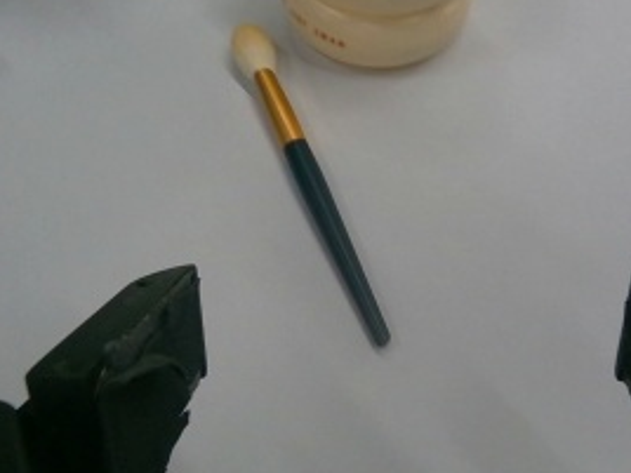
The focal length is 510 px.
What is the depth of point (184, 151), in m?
0.24
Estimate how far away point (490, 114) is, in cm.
26.3
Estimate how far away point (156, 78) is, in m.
0.26
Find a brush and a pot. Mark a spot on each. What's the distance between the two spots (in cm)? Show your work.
Brush: at (314, 184), depth ≈ 22.9 cm
Pot: at (375, 29), depth ≈ 24.4 cm
Offset in the image plane ≈ 8.2 cm
Depth offset = 24.4 - 22.9 = 1.5 cm
Distance = √(offset in the image plane² + depth offset²) = √(8.2² + 1.5²) = 8.3 cm
